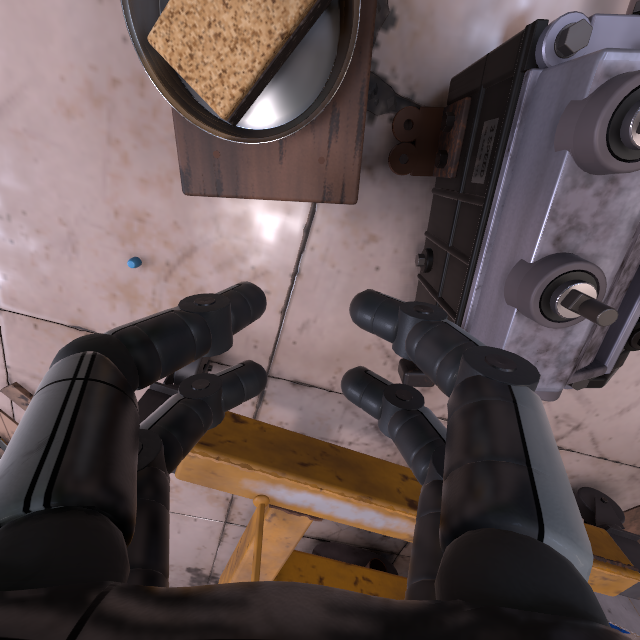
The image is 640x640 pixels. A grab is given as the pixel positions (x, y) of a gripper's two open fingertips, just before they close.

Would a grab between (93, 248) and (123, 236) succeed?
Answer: No

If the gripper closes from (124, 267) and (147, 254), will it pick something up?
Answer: Yes

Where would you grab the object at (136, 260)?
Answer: [[127, 267], [145, 255]]

